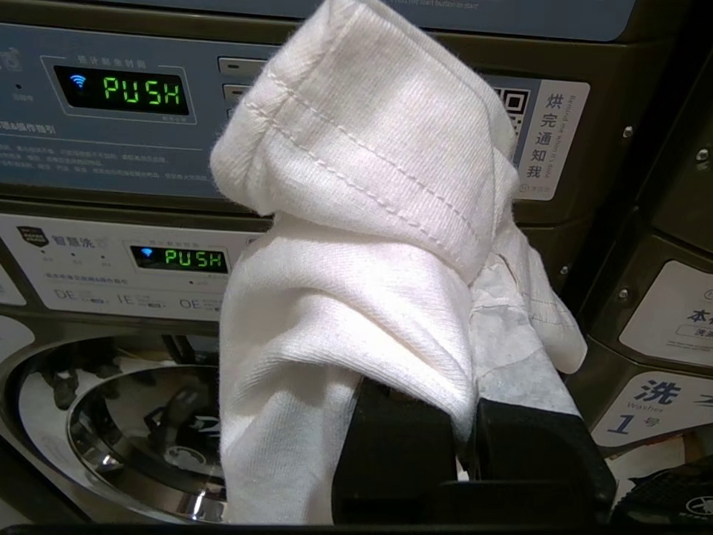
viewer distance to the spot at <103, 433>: 638 millimeters
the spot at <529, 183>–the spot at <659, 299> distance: 163 millimeters
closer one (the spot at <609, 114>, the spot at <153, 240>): the spot at <609, 114>
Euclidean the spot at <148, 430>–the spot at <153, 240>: 366 millimeters
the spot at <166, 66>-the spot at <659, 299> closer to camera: the spot at <166, 66>
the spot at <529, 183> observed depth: 315 millimeters
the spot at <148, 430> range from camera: 632 millimeters
